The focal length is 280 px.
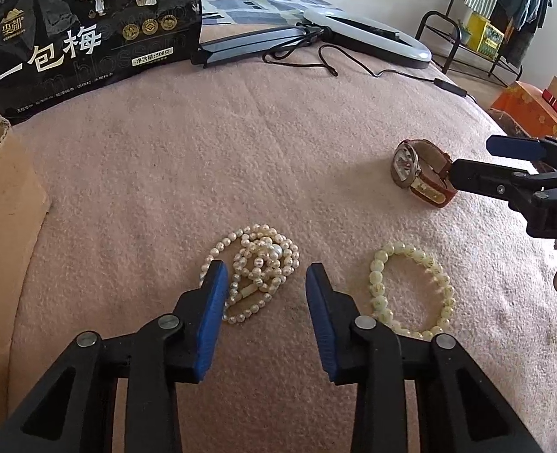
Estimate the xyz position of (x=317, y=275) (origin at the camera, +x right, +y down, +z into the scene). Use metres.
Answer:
(0.015, 0.018, 0.102)

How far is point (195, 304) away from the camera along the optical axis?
0.285ft

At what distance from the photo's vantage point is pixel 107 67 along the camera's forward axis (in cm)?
19.3

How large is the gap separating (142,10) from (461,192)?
332mm

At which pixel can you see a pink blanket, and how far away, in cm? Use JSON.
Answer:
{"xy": [263, 150], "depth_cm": 18.3}

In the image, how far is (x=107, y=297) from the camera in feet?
0.365

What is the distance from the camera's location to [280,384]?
4.19 inches

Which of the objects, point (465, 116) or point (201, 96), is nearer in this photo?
point (201, 96)

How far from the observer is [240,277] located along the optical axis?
0.131m

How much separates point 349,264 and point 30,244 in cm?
17.9

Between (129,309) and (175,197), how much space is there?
6.9cm

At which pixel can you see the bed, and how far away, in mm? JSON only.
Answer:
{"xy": [218, 150], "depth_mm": 176}

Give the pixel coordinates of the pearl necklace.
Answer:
(256, 271)

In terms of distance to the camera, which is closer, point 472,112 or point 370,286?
point 370,286

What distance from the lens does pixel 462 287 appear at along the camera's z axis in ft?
0.482

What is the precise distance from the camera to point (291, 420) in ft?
0.320

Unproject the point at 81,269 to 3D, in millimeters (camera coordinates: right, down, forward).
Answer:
(-100, 25, 115)

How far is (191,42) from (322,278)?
0.886 ft

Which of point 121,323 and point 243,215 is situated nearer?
point 121,323

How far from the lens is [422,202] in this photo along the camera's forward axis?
182mm
